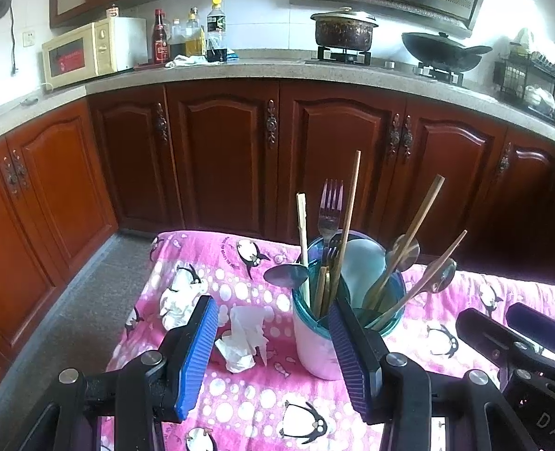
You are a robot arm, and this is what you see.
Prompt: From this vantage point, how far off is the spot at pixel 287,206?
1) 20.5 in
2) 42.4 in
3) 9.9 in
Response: 2

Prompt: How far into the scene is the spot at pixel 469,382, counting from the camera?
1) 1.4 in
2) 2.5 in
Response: 2

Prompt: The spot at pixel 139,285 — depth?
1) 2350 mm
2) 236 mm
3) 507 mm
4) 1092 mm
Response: 4

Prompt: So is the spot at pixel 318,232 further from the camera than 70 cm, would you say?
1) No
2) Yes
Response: 2

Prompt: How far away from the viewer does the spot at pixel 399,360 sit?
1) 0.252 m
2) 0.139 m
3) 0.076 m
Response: 3

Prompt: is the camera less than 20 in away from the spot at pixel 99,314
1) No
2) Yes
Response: 1

